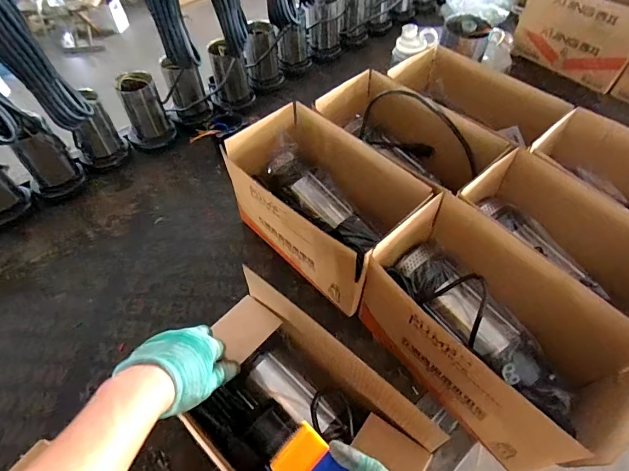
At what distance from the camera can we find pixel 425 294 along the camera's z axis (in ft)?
2.087

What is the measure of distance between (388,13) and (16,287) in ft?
4.201

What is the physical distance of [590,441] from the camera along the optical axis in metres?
0.595

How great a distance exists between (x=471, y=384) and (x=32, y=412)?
692 millimetres

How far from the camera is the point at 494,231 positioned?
0.585 metres

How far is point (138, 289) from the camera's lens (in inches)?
30.84

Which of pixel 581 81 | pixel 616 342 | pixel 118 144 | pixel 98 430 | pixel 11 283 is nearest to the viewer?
pixel 98 430

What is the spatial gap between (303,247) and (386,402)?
0.290 meters

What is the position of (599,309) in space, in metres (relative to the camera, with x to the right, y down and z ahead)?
(0.374, 0.098, 0.516)

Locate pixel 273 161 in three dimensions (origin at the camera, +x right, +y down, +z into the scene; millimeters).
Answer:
(-81, -146, 778)

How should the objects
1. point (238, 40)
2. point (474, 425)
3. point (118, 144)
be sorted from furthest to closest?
1. point (118, 144)
2. point (238, 40)
3. point (474, 425)

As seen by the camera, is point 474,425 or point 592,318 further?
point 474,425

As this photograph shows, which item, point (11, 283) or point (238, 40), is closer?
point (238, 40)

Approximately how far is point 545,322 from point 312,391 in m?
0.365

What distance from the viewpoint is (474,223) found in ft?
1.995

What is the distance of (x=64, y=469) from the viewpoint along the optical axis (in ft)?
0.955

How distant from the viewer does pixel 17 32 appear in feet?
1.724

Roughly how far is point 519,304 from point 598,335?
0.108 meters

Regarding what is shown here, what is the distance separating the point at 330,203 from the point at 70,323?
1.760 feet

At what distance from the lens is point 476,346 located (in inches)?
24.48

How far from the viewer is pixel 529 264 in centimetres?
56.3

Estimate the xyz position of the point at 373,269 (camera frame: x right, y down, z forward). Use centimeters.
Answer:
(8.5, 4.9, 56.2)

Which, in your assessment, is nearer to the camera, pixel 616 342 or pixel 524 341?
pixel 616 342
